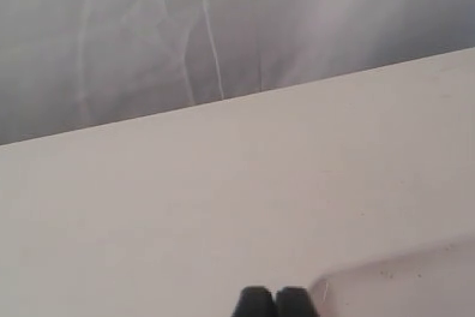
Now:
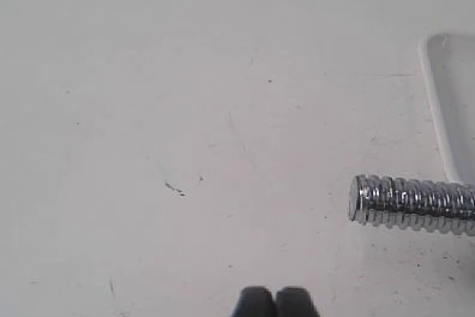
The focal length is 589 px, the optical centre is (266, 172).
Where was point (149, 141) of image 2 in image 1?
out of view
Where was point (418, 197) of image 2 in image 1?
out of view
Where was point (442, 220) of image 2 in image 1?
out of view
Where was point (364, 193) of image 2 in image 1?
out of view
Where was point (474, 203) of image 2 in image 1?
out of view
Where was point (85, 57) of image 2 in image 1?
out of view
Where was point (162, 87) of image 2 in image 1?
out of view
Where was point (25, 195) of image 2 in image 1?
out of view
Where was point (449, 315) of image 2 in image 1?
out of view
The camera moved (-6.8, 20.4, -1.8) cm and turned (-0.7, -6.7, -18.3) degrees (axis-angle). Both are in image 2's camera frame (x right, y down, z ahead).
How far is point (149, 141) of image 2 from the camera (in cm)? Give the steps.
In image 1: out of view, so can't triangulate
Estimated depth ~ 32.8 cm
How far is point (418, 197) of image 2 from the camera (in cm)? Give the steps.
In image 1: out of view, so can't triangulate
Estimated depth ~ 24.2 cm
